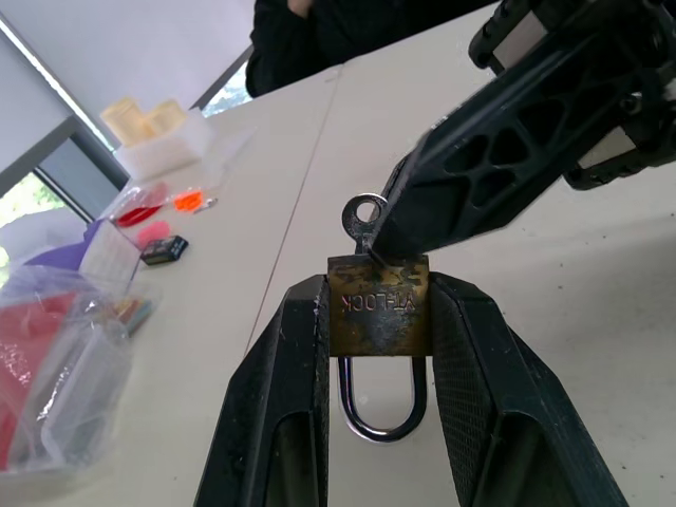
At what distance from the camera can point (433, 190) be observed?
90 mm

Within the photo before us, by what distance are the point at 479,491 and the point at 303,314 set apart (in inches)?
1.58

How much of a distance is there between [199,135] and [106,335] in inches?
15.13

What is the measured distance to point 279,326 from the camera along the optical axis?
72mm

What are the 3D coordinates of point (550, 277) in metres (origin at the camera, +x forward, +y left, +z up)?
(0.213, -0.109, -0.012)

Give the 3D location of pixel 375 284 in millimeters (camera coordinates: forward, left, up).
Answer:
(95, -8, -7)

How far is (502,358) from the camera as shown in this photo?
65 mm

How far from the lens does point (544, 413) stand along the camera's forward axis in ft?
0.19

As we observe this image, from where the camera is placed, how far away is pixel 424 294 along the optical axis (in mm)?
93

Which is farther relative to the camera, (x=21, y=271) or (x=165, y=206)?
(x=165, y=206)

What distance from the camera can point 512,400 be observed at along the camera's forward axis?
5.9cm

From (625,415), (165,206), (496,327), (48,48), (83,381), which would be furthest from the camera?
(48,48)

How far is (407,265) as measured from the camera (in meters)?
0.09

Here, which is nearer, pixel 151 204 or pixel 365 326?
pixel 365 326

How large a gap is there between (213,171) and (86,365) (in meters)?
0.30

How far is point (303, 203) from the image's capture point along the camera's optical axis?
1.286 feet

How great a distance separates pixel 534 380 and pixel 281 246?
302mm

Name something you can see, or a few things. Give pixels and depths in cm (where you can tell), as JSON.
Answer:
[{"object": "silvery curved shackle", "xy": [379, 407]}, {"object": "small yellow-brass padlock", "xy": [379, 316], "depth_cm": 9.4}]
